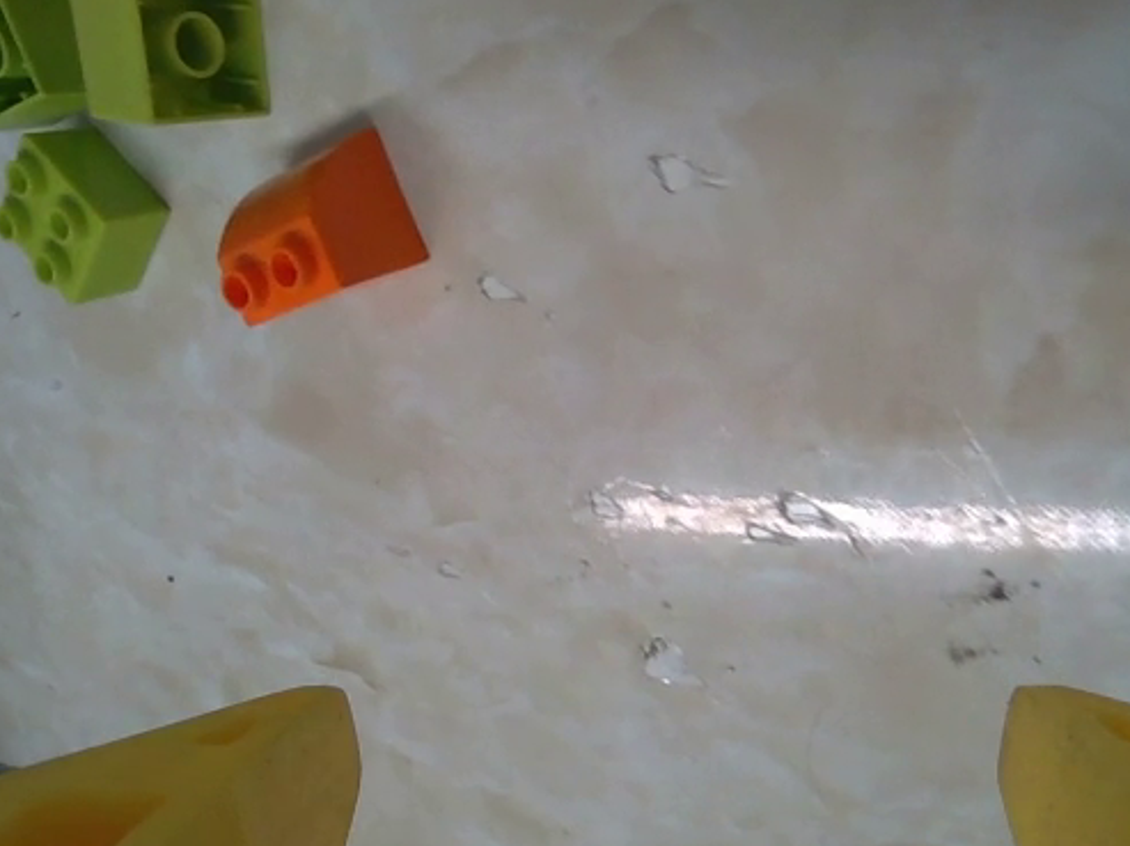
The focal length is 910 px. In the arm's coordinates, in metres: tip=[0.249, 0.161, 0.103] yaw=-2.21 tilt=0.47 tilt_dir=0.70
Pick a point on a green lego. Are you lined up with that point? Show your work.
Green lego: pixel (81, 209)
Going straight down, the gripper lands at: (892, 424)
Error right in the picture ≈ -0.199 m
Error up in the picture ≈ 0.031 m
Picture right, in the arm's axes = (cos(yaw), sin(yaw)) = (cos(-2.21), sin(-2.21)) = (-0.597, -0.803)
Picture up, in the arm's axes = (-sin(yaw), cos(yaw)) = (0.803, -0.597)
Move = error right × picture right + error up × picture up = -0.199 × (-0.597, -0.803) + 0.031 × (0.803, -0.597) = (0.144, 0.141) m
New position = tip + move = (0.249, 0.161) + (0.144, 0.141) = (0.393, 0.302) m
Distance to move = √(0.144² + 0.141²) = 0.202 m
Lined up (within 0.02 m)? 0.202 ≥ 0.02, so no
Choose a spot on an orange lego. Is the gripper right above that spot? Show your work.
Orange lego: pixel (324, 230)
Going straight down, the gripper lands at: (892, 424)
Error right in the picture ≈ -0.111 m
Error up in the picture ≈ 0.033 m
Picture right, in the arm's axes = (cos(yaw), sin(yaw)) = (cos(-2.21), sin(-2.21)) = (-0.597, -0.803)
Picture up, in the arm's axes = (-sin(yaw), cos(yaw)) = (0.803, -0.597)
Move = error right × picture right + error up × picture up = -0.111 × (-0.597, -0.803) + 0.033 × (0.803, -0.597) = (0.093, 0.069) m
New position = tip + move = (0.249, 0.161) + (0.093, 0.069) = (0.342, 0.230) m
Distance to move = √(0.093² + 0.069²) = 0.116 m
Lined up (within 0.02 m)? 0.116 ≥ 0.02, so no
